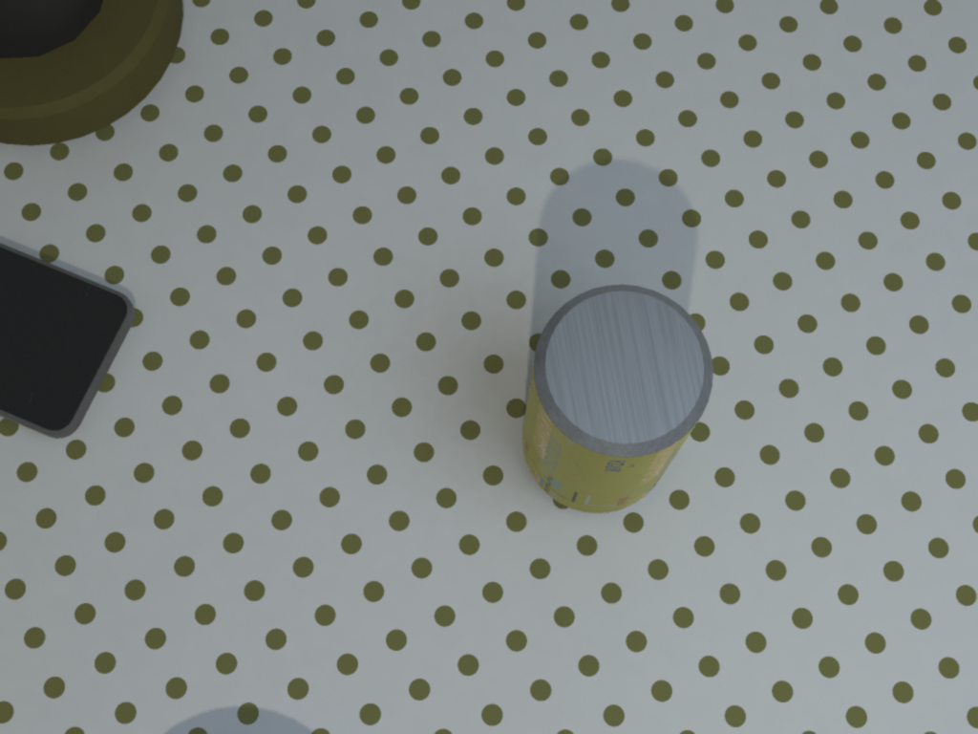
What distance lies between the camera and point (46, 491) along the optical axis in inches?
23.91

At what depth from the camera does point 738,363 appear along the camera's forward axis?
62.8 cm

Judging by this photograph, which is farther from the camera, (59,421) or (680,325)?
(59,421)

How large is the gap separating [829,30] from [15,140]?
15.61 inches

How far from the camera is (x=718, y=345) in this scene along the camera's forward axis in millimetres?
631

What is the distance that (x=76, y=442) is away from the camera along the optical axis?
61.4cm

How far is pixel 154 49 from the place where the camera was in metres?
0.639

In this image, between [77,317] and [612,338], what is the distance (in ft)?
0.855

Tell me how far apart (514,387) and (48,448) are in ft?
0.690

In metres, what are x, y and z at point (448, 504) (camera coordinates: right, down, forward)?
(-0.018, 0.061, 0.608)

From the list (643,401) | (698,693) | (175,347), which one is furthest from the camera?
(175,347)

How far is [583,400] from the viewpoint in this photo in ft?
1.627

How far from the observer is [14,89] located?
0.623m

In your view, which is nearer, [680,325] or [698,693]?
[680,325]

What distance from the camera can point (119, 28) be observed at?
2.076ft

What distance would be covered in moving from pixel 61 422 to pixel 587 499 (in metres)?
0.235

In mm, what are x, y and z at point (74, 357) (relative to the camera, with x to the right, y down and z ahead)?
(-186, -4, 616)

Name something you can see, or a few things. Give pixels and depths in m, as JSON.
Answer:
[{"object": "can", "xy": [613, 396], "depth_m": 0.497}]
